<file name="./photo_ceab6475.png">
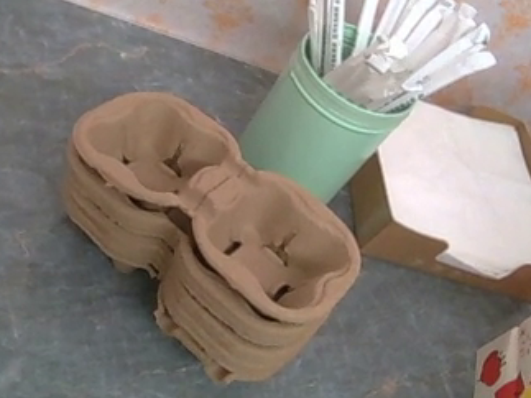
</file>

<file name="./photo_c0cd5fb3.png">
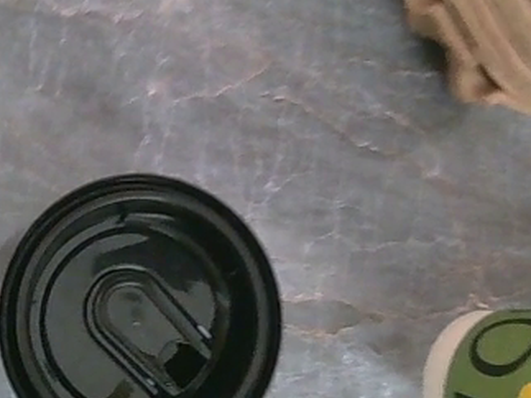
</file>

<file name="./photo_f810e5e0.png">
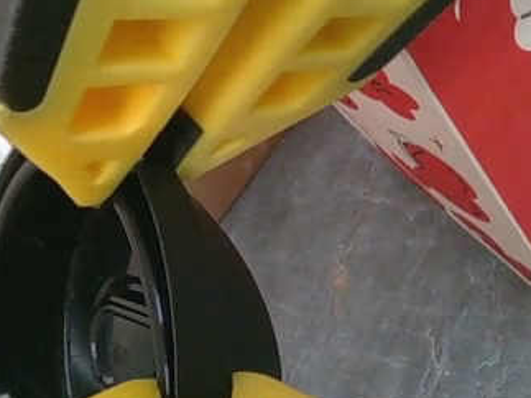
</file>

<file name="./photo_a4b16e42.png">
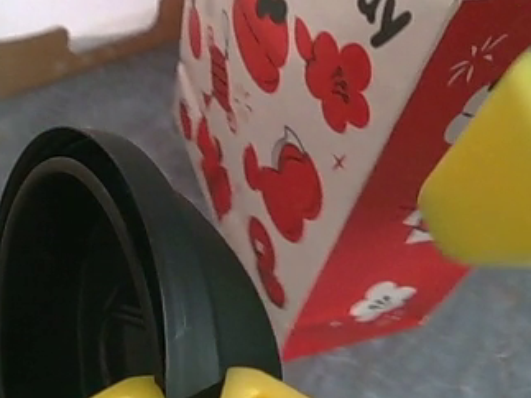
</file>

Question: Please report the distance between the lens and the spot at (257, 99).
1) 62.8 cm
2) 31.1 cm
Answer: 2) 31.1 cm

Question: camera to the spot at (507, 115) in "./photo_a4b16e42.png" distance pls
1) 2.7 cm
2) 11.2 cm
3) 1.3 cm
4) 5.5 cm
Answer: 2) 11.2 cm

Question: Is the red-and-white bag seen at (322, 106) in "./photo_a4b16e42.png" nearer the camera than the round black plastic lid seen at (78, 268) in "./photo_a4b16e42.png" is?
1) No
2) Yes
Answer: 1) No

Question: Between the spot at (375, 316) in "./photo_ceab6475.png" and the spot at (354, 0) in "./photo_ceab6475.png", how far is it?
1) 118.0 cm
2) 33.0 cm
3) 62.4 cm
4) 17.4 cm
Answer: 2) 33.0 cm

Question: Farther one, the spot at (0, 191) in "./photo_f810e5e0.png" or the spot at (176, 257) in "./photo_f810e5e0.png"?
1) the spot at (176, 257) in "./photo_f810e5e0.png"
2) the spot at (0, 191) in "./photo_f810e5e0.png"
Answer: 2) the spot at (0, 191) in "./photo_f810e5e0.png"

